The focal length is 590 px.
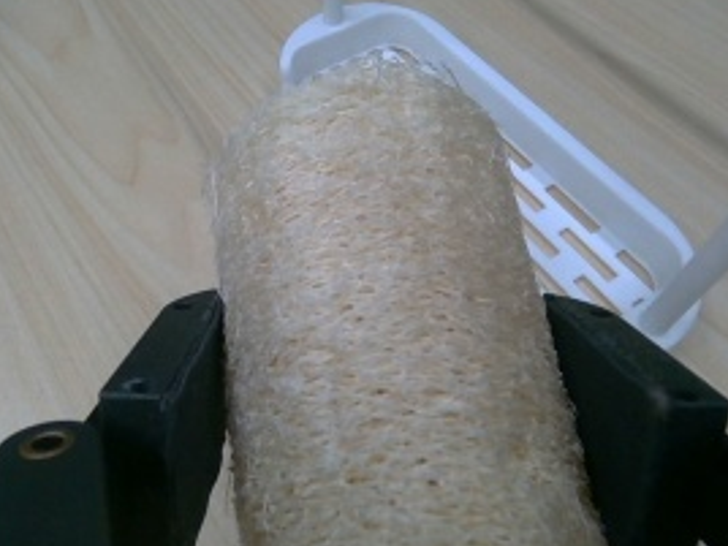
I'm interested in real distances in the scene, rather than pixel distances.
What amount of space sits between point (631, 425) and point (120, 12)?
262 mm

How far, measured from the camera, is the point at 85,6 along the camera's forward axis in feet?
0.830

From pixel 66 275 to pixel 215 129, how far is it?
2.98 inches

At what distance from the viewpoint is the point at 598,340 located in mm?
78

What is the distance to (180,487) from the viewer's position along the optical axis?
0.226ft

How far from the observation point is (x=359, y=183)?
2.57 inches

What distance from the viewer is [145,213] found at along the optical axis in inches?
7.61

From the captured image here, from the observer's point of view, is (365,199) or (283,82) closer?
(365,199)

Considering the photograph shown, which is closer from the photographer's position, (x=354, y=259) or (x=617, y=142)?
(x=354, y=259)

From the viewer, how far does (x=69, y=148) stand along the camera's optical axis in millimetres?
208

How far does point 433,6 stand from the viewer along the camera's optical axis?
259 millimetres

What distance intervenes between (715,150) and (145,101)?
0.209 m

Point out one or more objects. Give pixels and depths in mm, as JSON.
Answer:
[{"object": "beige loofah roll", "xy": [403, 359], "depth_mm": 58}, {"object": "white rack", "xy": [579, 210], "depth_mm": 198}]

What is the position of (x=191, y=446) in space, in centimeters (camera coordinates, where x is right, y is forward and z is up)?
(-2.2, 7.2, -2.2)

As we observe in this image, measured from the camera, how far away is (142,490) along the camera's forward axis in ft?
0.218

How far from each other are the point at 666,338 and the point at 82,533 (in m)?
0.149

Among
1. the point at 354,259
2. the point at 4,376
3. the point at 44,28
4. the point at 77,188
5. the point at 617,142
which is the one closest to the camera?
the point at 354,259

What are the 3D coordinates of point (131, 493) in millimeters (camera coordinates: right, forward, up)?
(-27, 67, -26)
